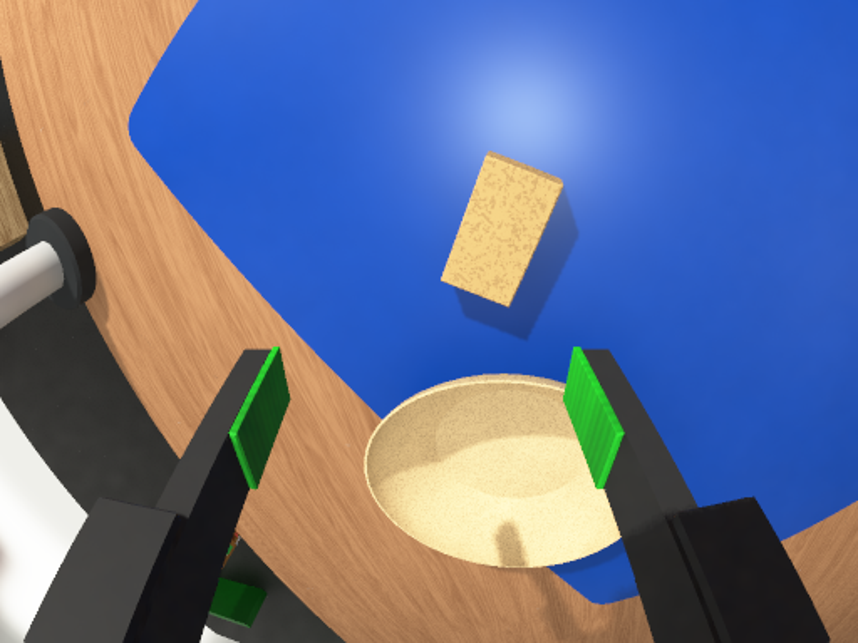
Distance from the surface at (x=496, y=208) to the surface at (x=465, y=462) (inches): 6.9
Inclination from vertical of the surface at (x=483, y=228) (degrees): 90
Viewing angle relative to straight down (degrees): 32
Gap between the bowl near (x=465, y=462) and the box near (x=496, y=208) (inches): 1.3
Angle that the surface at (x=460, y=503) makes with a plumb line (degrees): 52
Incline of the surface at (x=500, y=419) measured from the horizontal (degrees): 0
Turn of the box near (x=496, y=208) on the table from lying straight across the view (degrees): 73
